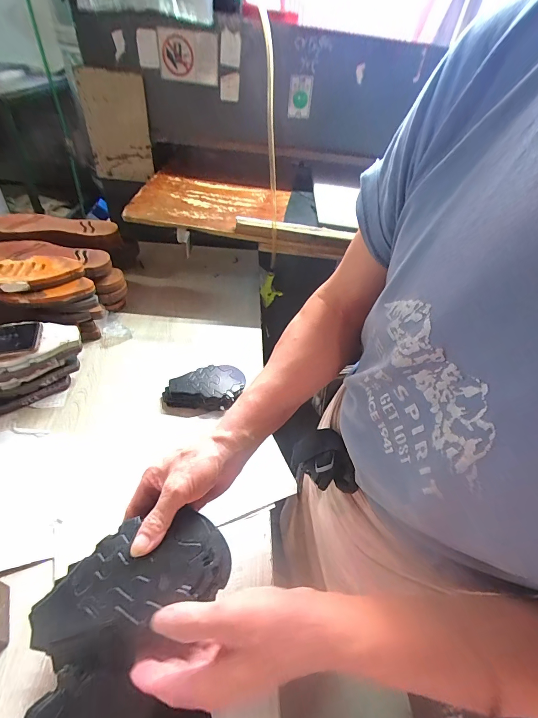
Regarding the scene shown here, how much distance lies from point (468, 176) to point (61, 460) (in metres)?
0.65

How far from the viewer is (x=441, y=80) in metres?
0.22

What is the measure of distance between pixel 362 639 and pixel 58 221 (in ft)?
3.22

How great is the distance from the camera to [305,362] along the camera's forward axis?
1.263 ft

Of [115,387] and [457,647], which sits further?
[115,387]

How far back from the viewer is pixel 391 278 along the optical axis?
0.851ft

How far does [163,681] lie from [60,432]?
1.514ft

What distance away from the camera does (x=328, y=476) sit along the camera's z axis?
1.197 feet

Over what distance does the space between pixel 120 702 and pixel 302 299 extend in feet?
2.95

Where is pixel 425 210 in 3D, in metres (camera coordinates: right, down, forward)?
(0.110, -0.104, 0.230)

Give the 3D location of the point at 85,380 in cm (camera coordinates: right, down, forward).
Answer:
(-37.7, 4.5, 67.3)

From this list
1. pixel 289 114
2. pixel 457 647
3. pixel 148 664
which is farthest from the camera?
pixel 289 114

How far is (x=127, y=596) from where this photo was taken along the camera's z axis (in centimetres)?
27.9

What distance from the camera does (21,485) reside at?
51.0 cm

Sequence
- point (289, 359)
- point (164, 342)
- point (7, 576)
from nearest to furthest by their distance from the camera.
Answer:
1. point (289, 359)
2. point (7, 576)
3. point (164, 342)

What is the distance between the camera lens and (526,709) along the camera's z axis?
21.2 cm

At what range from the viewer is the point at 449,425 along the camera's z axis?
0.708 ft

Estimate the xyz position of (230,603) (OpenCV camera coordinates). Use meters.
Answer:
(-0.028, 0.177, 0.237)

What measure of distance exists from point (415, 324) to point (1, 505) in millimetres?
612

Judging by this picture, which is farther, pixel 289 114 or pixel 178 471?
pixel 289 114

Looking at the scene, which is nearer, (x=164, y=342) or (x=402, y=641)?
(x=402, y=641)

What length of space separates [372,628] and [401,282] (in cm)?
25.2

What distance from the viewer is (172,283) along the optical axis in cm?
93.9
